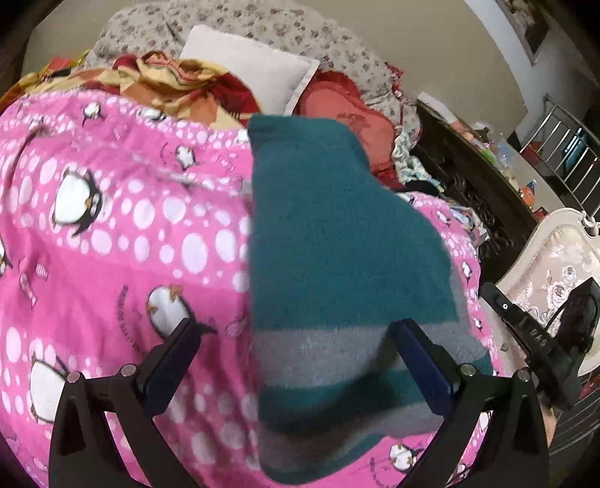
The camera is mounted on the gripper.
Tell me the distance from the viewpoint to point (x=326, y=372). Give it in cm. ~10.0 cm
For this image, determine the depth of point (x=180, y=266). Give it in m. ~0.139 m
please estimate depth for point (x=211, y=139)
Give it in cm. ~31.6 cm
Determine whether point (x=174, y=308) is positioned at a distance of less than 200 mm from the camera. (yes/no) yes
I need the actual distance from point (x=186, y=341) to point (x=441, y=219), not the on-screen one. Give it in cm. ~55.9 cm
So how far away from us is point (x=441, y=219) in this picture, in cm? ~47.0 cm
